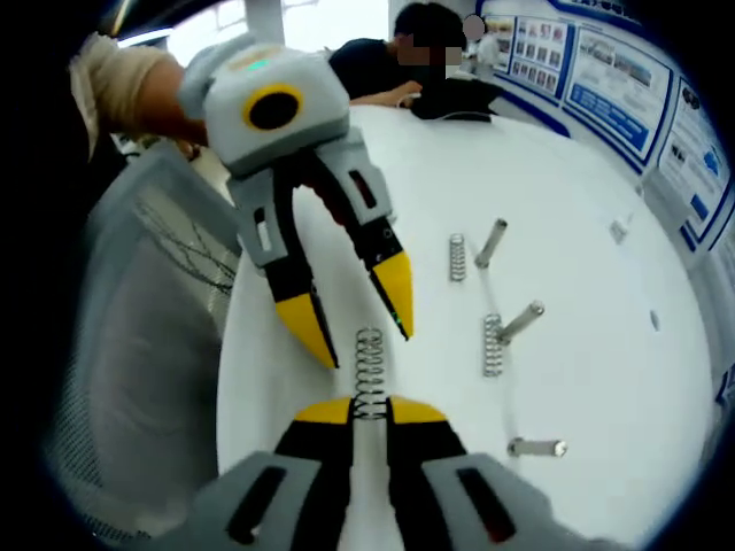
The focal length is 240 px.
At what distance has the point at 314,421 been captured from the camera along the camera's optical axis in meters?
0.075

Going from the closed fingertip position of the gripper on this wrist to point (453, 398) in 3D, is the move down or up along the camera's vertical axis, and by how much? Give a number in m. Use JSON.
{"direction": "down", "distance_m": 0.026}

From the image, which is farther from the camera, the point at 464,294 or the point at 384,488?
the point at 464,294

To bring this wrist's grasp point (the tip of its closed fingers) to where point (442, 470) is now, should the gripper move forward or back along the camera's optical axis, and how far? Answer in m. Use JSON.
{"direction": "back", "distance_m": 0.078}

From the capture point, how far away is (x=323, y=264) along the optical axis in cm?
22.9

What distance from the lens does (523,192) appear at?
30.5 cm

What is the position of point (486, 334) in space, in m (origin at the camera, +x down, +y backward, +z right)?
(0.044, -0.187, 0.098)

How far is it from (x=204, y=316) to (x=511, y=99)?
3995mm

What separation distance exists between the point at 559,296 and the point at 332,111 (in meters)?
0.270

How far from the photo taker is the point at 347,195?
12.5 centimetres

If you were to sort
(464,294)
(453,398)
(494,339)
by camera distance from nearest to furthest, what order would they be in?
(453,398)
(494,339)
(464,294)

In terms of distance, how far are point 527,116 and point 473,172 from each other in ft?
10.739

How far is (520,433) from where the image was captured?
0.456 feet

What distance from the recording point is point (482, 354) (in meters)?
0.179

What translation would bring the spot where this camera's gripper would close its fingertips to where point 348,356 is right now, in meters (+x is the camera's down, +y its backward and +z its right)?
(-0.005, -0.056, -0.022)

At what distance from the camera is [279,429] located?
5.81 inches

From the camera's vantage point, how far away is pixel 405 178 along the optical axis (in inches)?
12.25

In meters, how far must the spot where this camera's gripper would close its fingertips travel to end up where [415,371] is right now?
0.057

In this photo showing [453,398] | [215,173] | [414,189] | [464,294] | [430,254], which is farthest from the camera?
[215,173]

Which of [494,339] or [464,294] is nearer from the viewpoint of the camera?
[494,339]

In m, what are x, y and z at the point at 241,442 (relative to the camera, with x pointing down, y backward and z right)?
(0.125, -0.138, -0.102)

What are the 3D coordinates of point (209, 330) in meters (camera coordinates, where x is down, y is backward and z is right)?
(0.062, -0.264, -0.215)

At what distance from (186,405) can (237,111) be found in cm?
24.1

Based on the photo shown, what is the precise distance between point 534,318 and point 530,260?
0.124m

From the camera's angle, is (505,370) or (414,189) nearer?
(505,370)

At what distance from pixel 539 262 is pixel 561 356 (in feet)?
0.369

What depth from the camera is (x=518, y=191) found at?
1.006ft
